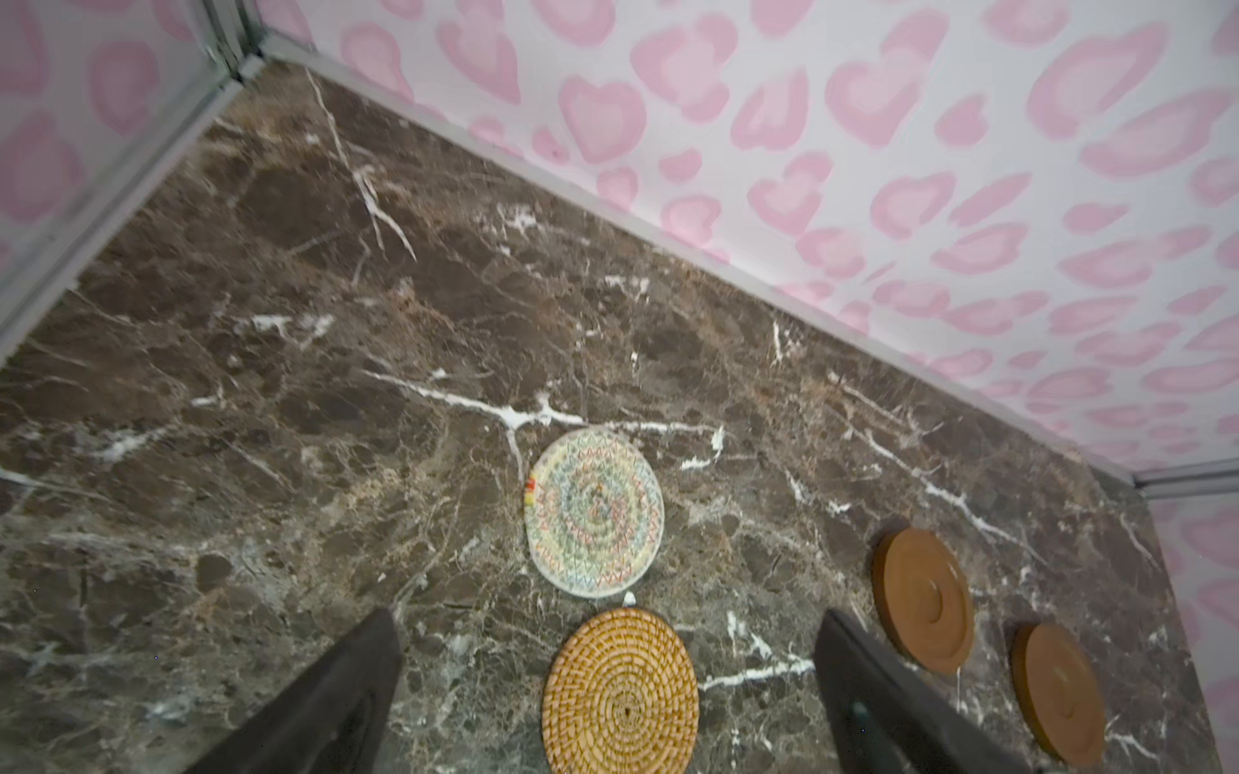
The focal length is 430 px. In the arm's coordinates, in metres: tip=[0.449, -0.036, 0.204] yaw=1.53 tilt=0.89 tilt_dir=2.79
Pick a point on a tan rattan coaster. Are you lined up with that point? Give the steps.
Tan rattan coaster: pixel (621, 684)
Going straight down, the gripper lands at: (482, 590)
Error right in the picture ≈ 0.092 m
Error up in the picture ≈ -0.053 m
Picture right, in the arm's axes = (cos(yaw), sin(yaw)) = (cos(1.53), sin(1.53)) = (0.041, 0.999)
Picture up, in the arm's axes = (-sin(yaw), cos(yaw)) = (-0.999, 0.041)
Move = error right × picture right + error up × picture up = 0.092 × (0.041, 0.999) + (-0.053) × (-0.999, 0.041) = (0.057, 0.090) m
Target = tip + move = (0.449, -0.036) + (0.057, 0.090) = (0.506, 0.054) m
Length of the move = √(0.057² + 0.090²) = 0.107 m
Lined up (within 0.02 m)? 0.107 ≥ 0.02, so no
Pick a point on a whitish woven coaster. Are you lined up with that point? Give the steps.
Whitish woven coaster: pixel (591, 487)
Going straight down, the gripper lands at: (482, 590)
Error right in the picture ≈ 0.070 m
Error up in the picture ≈ 0.061 m
Picture right, in the arm's axes = (cos(yaw), sin(yaw)) = (cos(1.53), sin(1.53)) = (0.041, 0.999)
Picture up, in the arm's axes = (-sin(yaw), cos(yaw)) = (-0.999, 0.041)
Move = error right × picture right + error up × picture up = 0.070 × (0.041, 0.999) + 0.061 × (-0.999, 0.041) = (-0.058, 0.072) m
Target = tip + move = (0.449, -0.036) + (-0.058, 0.072) = (0.391, 0.036) m
Length of the move = √((-0.058)² + 0.072²) = 0.092 m
Lined up (within 0.02 m)? 0.092 ≥ 0.02, so no
